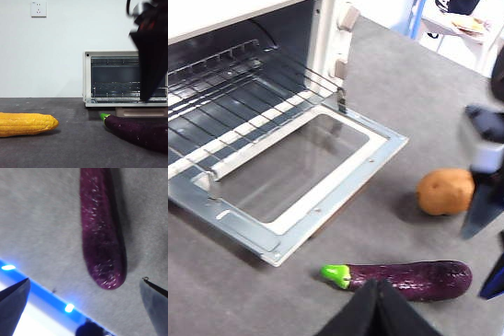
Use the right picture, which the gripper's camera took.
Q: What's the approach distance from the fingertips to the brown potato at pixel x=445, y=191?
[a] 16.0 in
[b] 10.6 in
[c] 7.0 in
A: [a] 16.0 in
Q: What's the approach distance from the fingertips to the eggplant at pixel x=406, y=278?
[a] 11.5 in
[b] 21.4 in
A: [a] 11.5 in
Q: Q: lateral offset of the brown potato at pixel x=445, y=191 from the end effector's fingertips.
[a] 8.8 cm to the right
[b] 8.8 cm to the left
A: [a] 8.8 cm to the right
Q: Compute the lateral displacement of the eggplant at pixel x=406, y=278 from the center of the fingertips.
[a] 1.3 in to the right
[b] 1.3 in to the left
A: [a] 1.3 in to the right
